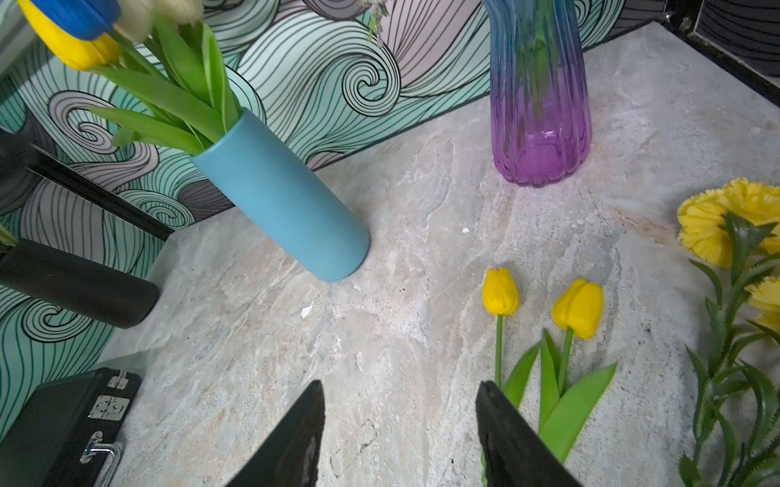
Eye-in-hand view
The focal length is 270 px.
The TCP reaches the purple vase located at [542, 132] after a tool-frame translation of 5.9 inches right, 2.1 inches up and 9.6 inches forward.
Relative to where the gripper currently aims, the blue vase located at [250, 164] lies 5.7 inches left and 1.2 inches up.
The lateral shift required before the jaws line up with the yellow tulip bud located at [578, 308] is 6.0 inches right.
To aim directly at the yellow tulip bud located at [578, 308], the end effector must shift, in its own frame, down.
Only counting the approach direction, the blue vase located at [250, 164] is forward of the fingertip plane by 8.0 inches.
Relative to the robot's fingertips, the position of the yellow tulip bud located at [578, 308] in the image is higher.
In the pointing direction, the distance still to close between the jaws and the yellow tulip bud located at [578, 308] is 4.9 inches.
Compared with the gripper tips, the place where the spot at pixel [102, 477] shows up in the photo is lower.
